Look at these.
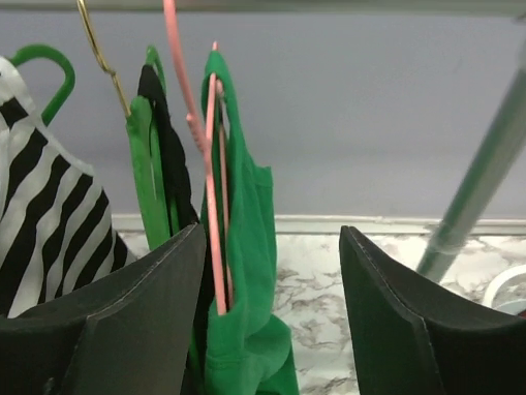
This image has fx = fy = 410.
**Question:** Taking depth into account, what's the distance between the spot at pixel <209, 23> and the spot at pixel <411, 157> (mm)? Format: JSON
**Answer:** {"answer_mm": 347}

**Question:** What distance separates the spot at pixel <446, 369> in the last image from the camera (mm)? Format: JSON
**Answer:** {"answer_mm": 51}

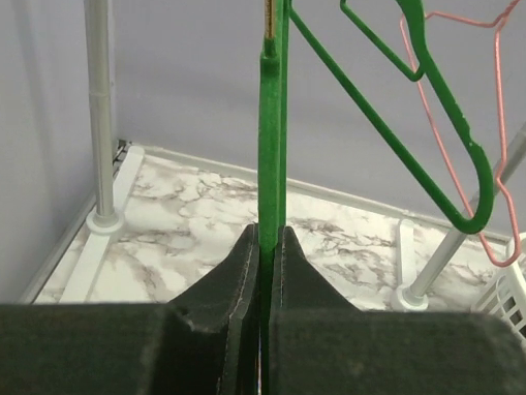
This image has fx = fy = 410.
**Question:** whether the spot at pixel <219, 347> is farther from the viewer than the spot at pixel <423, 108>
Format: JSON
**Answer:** {"answer": false}

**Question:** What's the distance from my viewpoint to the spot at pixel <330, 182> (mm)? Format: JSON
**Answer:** {"answer_mm": 841}

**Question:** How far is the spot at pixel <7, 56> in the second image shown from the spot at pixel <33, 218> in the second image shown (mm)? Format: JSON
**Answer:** {"answer_mm": 230}

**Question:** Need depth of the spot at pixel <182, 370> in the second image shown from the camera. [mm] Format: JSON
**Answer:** {"answer_mm": 45}

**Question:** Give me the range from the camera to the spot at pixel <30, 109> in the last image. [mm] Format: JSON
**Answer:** {"answer_mm": 495}

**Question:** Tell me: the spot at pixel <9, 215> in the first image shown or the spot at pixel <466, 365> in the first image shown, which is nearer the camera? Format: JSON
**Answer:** {"answer": "spot at pixel <466, 365> in the first image shown"}

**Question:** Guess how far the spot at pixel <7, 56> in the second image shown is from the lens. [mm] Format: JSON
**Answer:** {"answer_mm": 429}

